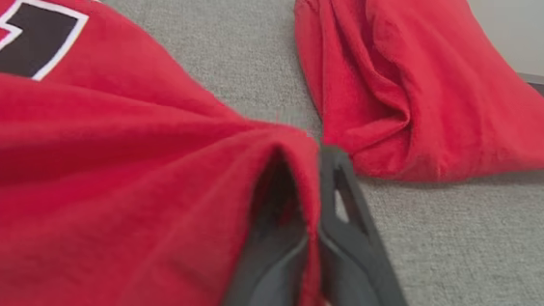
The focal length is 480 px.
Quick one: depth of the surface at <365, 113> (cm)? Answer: 22.0 cm
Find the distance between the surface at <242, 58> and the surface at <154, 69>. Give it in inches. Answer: 4.4 in
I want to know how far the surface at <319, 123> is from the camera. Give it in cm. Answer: 23.3 cm
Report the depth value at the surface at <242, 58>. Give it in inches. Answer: 10.1 in
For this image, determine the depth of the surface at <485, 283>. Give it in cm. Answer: 19.5 cm
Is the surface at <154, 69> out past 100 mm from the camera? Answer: yep
